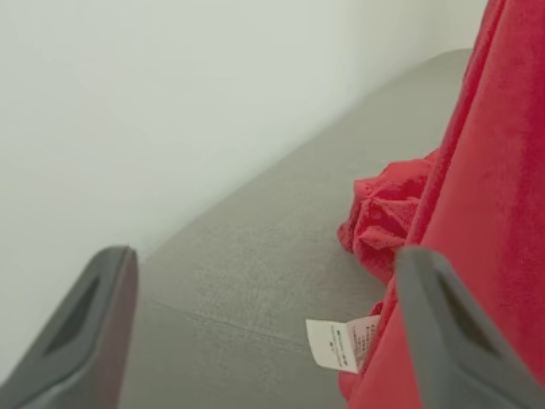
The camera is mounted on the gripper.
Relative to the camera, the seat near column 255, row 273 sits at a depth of 23.7 inches.
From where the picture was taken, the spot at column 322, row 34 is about 38.5 inches away.
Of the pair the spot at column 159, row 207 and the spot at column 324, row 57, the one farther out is the spot at column 324, row 57.
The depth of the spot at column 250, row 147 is 34.5 inches.
